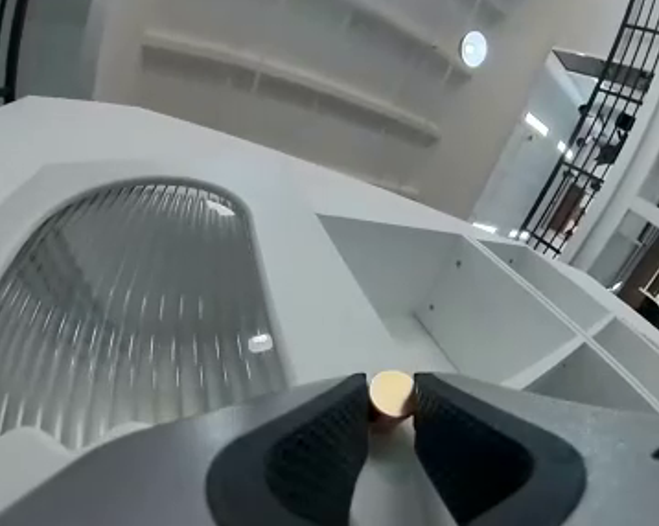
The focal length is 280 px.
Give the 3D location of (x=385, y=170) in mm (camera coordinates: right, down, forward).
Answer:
(1061, -1821, 5144)

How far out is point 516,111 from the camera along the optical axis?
409.1cm

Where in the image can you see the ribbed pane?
(124, 311)

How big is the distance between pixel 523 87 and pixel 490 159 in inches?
62.06

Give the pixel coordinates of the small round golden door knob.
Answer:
(393, 392)

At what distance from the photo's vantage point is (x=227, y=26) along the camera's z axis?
3079mm

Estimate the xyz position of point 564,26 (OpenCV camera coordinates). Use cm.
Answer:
(397.3, -424.7, 279.0)

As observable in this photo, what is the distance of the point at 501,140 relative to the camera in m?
4.436

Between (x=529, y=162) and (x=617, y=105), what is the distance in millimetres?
2139

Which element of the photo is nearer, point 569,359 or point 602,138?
point 569,359

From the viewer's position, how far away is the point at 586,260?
9.188ft

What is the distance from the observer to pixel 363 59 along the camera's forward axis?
377.2 centimetres

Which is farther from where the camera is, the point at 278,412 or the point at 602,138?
the point at 602,138

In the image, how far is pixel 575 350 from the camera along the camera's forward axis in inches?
11.79

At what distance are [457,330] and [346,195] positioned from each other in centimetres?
87.9

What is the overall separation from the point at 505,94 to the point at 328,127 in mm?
3546

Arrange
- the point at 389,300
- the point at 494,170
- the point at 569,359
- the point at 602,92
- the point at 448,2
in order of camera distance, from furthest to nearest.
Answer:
the point at 494,170, the point at 448,2, the point at 602,92, the point at 389,300, the point at 569,359

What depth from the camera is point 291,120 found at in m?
4.175

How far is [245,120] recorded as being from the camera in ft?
13.139
